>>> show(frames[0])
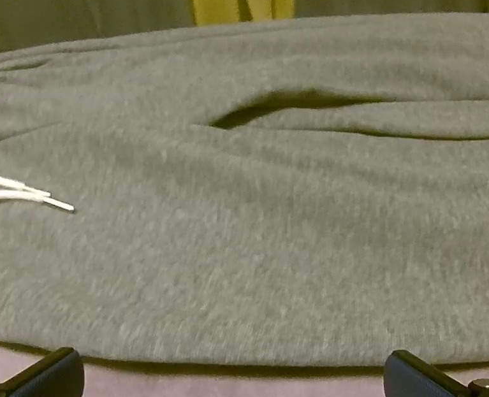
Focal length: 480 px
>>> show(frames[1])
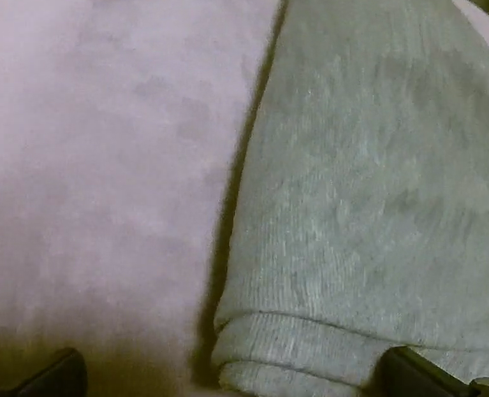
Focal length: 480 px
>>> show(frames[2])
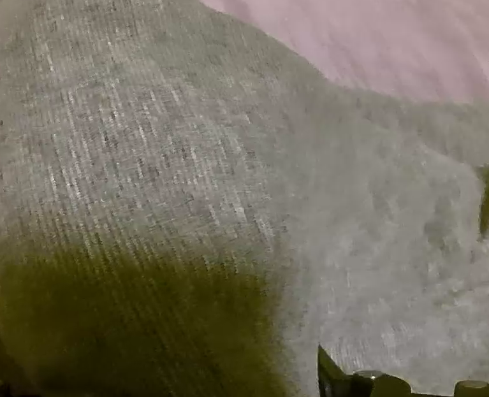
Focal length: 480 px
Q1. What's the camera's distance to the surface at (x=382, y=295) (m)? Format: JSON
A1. {"result_m": 0.170}

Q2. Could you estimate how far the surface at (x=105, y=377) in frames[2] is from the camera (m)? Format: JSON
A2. {"result_m": 0.077}

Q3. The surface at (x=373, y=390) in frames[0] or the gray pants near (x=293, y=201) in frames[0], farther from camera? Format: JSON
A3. {"result": "gray pants near (x=293, y=201) in frames[0]"}

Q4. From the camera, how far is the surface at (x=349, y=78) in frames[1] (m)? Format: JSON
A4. {"result_m": 0.218}

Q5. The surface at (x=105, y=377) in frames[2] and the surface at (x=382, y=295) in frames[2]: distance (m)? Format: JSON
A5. {"result_m": 0.121}

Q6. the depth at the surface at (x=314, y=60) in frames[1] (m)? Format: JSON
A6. {"result_m": 0.218}

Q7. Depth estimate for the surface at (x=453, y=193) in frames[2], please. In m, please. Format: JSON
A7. {"result_m": 0.214}

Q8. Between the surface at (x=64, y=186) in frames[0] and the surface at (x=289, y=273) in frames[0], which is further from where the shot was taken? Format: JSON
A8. {"result": "surface at (x=64, y=186) in frames[0]"}

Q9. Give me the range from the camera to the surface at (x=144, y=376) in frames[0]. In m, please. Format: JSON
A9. {"result_m": 0.191}

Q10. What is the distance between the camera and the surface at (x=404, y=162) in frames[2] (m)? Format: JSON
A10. {"result_m": 0.204}

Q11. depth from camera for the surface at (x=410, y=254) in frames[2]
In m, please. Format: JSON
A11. {"result_m": 0.187}

